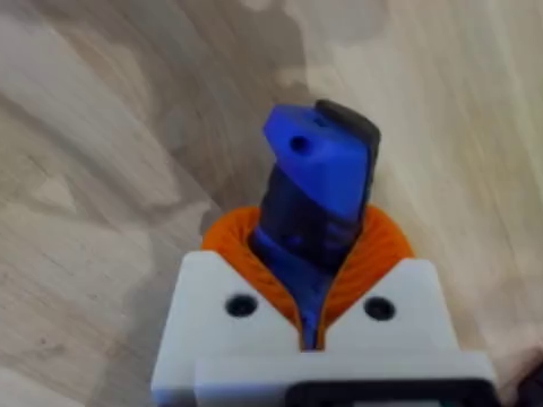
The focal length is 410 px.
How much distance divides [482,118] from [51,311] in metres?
0.274

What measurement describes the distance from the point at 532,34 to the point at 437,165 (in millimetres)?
99

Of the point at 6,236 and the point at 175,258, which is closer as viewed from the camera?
the point at 6,236

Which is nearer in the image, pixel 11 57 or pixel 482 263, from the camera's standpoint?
pixel 11 57

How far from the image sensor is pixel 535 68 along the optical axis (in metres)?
0.258

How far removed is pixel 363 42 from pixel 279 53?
47mm

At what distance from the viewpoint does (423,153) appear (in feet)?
0.835

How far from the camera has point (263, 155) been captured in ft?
0.724

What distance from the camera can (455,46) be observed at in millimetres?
233

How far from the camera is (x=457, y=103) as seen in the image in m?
0.248

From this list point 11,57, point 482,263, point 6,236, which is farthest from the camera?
point 482,263

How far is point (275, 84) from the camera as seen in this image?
0.208 m

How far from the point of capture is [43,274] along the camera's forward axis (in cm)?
20.9

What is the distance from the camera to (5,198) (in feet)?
0.625

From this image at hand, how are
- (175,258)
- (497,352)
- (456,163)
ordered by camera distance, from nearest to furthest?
(175,258), (456,163), (497,352)

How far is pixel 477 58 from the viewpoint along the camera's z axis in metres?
0.241

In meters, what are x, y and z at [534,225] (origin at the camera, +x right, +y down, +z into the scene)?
(0.210, 0.018, 0.317)

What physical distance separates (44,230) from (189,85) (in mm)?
96

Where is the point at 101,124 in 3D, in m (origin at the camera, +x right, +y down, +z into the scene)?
(-0.076, -0.035, 0.191)

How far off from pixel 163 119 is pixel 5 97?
62 mm

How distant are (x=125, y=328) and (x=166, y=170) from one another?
0.312 ft

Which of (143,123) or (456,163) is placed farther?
(456,163)

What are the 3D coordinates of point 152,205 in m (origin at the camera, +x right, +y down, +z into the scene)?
(-0.060, 0.001, 0.213)
